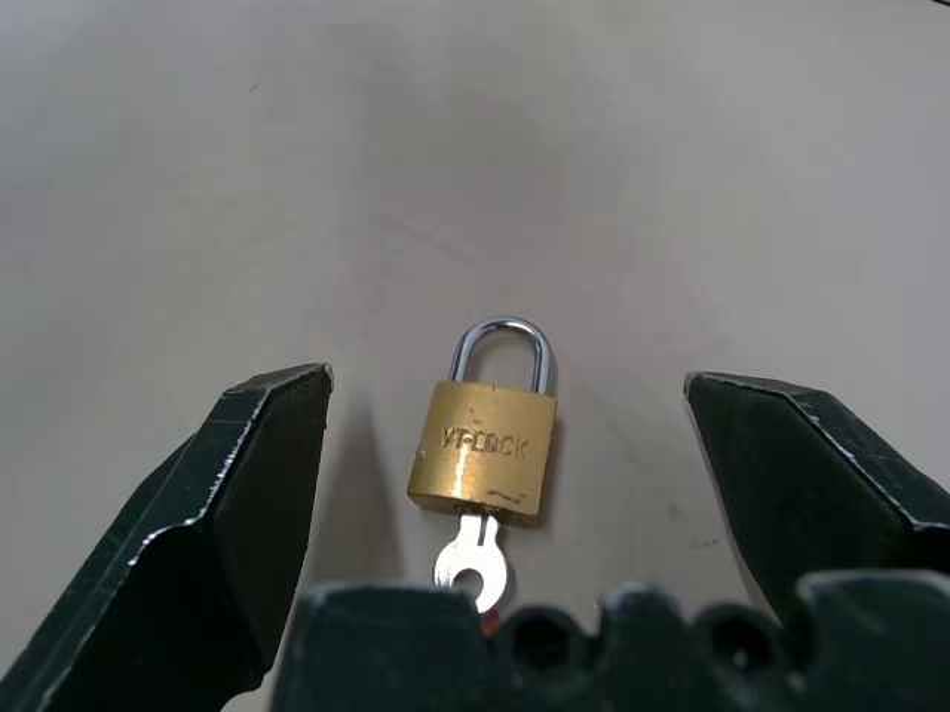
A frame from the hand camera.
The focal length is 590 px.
Tell me the width of the padlock at pixel [486, 433] in the real world. (in centimeters) Answer in a sentence. Answer: The real-world width of the padlock at pixel [486, 433] is close to 2 centimetres.
How far is the silver shackle from where the picture was taken, in centimeters? Answer in a sentence. Answer: Judging by eye, the silver shackle is 13 centimetres from the camera.
Give me the range from the camera to the padlock at pixel [486, 433]. (in centimeters) Answer in a sentence. Answer: The padlock at pixel [486, 433] lies at roughly 10 centimetres from the camera.
